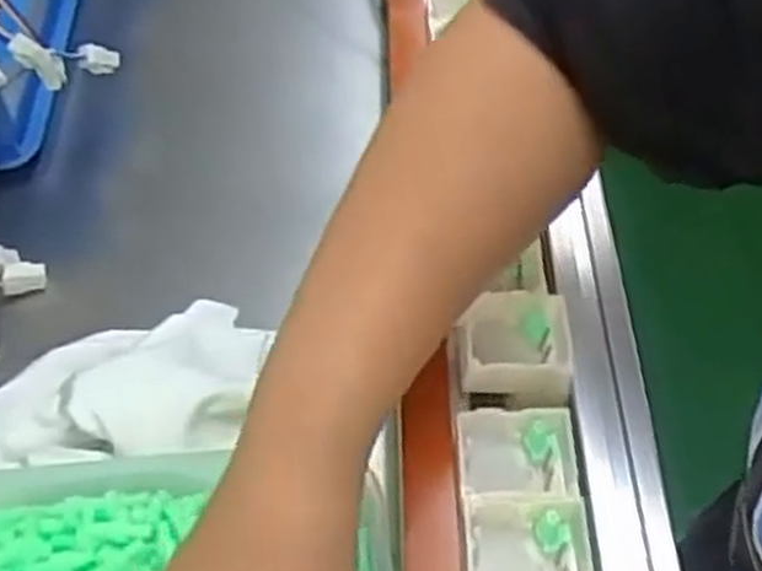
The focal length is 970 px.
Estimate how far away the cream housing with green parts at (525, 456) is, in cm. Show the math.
Endpoints: (458, 451), (575, 451)
Real size ≈ 4.4 cm
Apparent size = 575 − 458 = 117 px
Distance = focal length × real size / apparent size = 970 × 4.4 / 117 = 36.5 cm
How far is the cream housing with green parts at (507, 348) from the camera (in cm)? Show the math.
Endpoints: (457, 347), (571, 347)
Real size ≈ 4.8 cm
Apparent size = 571 − 457 = 114 px
Distance = focal length × real size / apparent size = 970 × 4.8 / 114 = 40.8 cm
